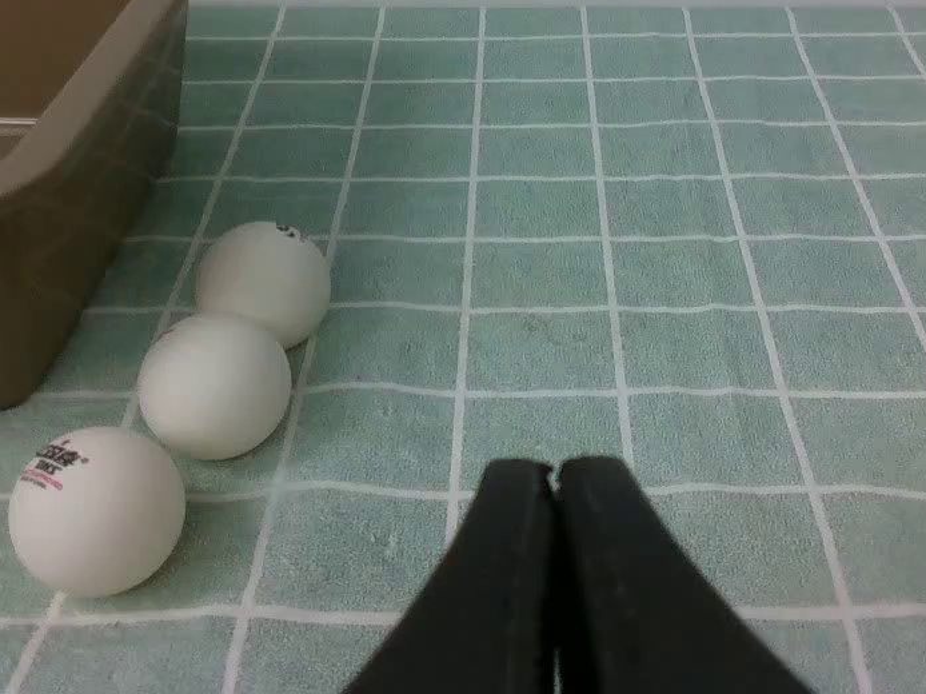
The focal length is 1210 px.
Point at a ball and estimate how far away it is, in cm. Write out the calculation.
Location: (100, 498)
Endpoints: (96, 427), (96, 595)
Apparent size = 595 - 427 = 168 px
Actual size ≈ 3.9 cm
Depth = focal length × actual size / apparent size = 1210 × 3.9 / 168 = 28.1 cm
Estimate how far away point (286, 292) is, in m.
0.358
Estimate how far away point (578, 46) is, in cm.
55.0
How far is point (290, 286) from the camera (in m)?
0.359
